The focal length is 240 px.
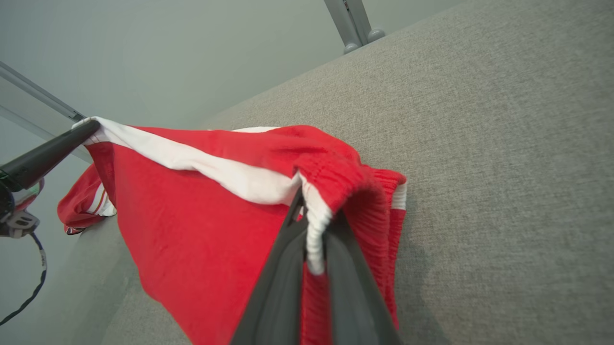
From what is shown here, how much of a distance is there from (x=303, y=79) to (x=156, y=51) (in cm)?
50.2

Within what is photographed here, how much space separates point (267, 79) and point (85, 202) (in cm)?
47.2

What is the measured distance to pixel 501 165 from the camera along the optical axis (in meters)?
0.129

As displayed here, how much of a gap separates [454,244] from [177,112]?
83.1 centimetres

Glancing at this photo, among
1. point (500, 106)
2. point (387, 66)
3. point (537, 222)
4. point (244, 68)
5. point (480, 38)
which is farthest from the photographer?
point (244, 68)

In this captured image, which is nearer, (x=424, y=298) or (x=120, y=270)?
(x=424, y=298)

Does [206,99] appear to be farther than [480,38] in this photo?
Yes

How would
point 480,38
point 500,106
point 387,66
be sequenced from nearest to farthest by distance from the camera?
1. point 500,106
2. point 480,38
3. point 387,66

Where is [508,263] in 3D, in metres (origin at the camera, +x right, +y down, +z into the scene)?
(0.093, 0.043, 0.106)

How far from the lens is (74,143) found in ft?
0.566

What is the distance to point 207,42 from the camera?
1.841ft

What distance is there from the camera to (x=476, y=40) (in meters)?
0.190

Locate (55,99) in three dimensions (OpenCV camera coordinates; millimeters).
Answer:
(-815, -235, 725)

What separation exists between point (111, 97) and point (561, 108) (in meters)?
0.974

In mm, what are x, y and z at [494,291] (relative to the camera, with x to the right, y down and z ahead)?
(85, 54, 104)

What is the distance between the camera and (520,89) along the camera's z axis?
0.147 metres

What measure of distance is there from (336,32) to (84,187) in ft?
1.900

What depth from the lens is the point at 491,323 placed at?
99 millimetres

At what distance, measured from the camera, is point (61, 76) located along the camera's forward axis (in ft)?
2.155

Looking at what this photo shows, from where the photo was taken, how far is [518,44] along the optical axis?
0.167 metres

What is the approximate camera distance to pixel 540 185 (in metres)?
0.115

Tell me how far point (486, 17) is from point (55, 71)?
1004 millimetres

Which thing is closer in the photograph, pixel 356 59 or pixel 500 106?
pixel 500 106
